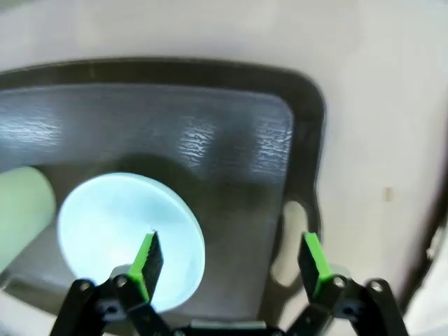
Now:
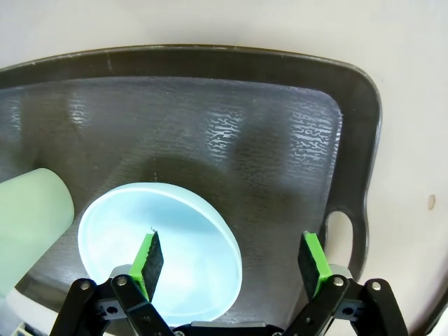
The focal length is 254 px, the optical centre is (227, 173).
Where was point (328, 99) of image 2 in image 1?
[280, 103]
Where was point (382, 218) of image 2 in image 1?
[335, 209]
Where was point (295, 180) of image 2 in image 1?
[252, 173]
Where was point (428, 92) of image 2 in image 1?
[376, 94]
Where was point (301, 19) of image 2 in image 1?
[258, 34]
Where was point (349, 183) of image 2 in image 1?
[300, 175]
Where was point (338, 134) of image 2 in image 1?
[289, 133]
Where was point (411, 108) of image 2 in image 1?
[358, 109]
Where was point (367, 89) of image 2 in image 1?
[312, 93]
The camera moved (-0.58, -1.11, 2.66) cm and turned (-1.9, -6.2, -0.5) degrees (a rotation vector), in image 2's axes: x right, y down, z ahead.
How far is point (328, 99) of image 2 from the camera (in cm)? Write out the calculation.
In image 1: (280, 103)
Lens distortion: too large to triangulate
Depth by eye ~ 15.9 cm
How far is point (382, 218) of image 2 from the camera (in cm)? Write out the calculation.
In image 1: (335, 209)
Lens distortion: too large to triangulate
Depth by eye ~ 18.6 cm
